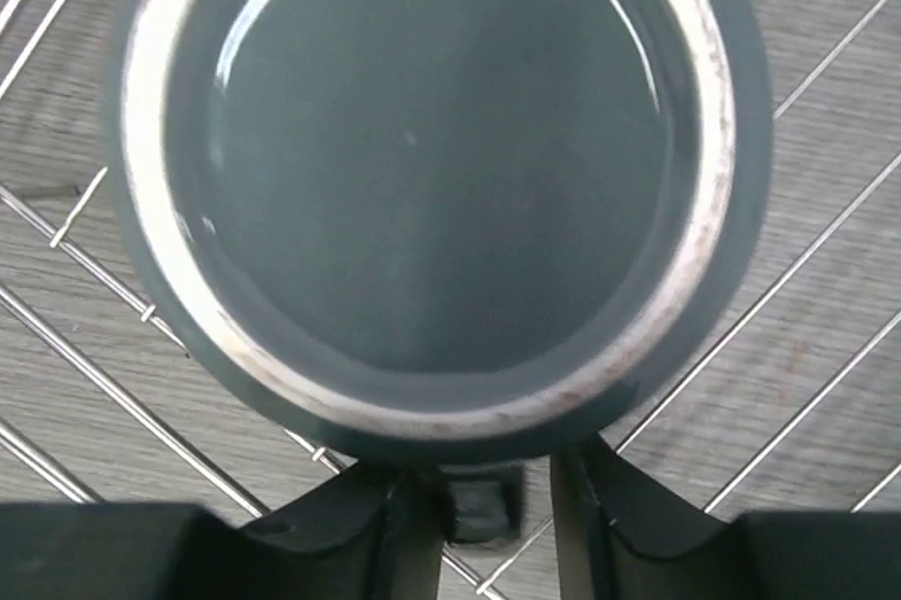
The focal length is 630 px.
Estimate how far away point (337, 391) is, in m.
0.079
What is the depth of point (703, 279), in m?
0.077
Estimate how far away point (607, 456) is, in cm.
10.8
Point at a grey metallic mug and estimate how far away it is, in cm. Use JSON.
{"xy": [440, 201], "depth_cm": 7.9}
